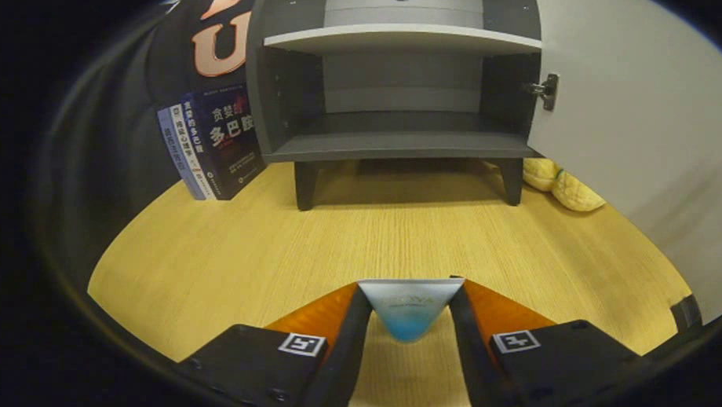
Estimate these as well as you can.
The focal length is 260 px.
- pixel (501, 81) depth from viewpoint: 41.0 cm.
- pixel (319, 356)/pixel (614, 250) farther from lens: Pixel (614, 250).
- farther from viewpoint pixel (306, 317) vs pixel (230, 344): Pixel (306, 317).
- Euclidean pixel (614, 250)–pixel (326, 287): 43.2 cm.
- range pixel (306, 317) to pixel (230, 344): 4.5 cm.
